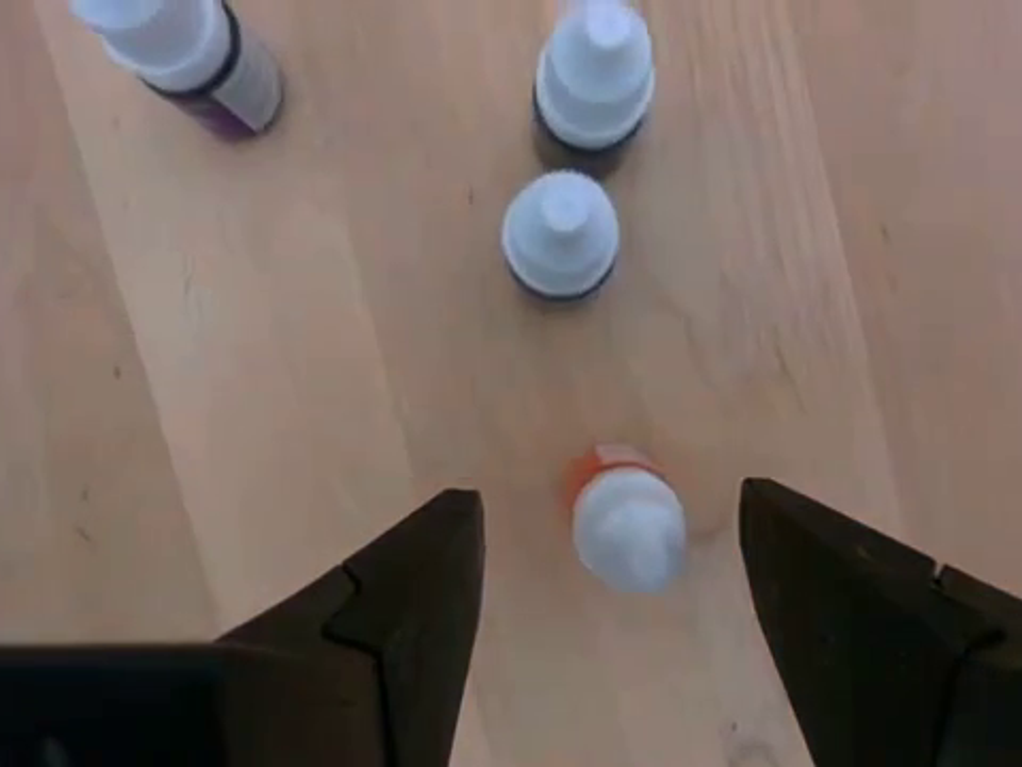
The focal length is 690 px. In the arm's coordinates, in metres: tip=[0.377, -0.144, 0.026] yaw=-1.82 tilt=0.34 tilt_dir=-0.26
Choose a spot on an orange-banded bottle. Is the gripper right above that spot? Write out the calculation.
Orange-banded bottle: pixel (627, 523)
Where the gripper would land: (615, 504)
Gap right in the picture ≈ 0.000 m
Gap up in the picture ≈ 0.001 m
Picture right, in the arm's axes = (cos(yaw), sin(yaw)) = (cos(-1.82), sin(-1.82)) = (-0.247, -0.969)
Picture up, in the arm's axes = (-sin(yaw), cos(yaw)) = (0.969, -0.247)
Move = gap right · picture right + gap up · picture up = 0.000 · (-0.247, -0.969) + 0.001 · (0.969, -0.247) = (0.001, 0.000) m
Target = tip + move = (0.377, -0.144) + (0.001, 0.000) = (0.378, -0.144) m
Length of the move = √(0.001² + 0.000²) = 0.001 m
Lined up (within 0.02 m)? 0.001 < 0.02, so yes
